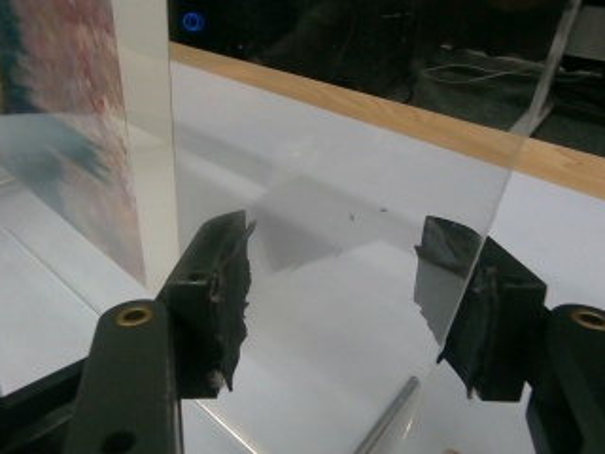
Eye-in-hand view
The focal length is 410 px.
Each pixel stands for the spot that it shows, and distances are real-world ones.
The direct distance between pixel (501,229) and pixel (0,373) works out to 29cm.
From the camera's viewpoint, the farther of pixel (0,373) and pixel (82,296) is pixel (82,296).
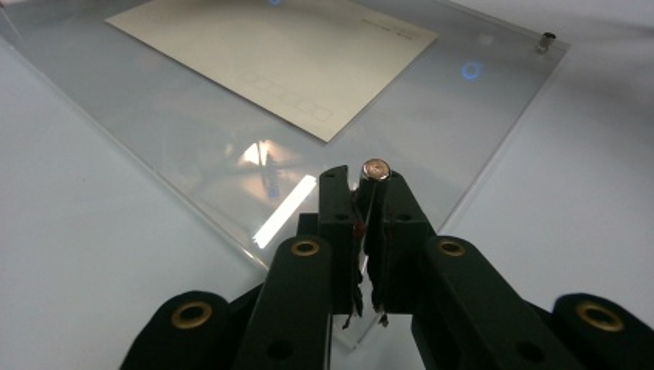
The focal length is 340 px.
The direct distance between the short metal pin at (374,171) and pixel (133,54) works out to 20cm.
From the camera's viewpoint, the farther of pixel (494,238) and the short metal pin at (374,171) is pixel (494,238).
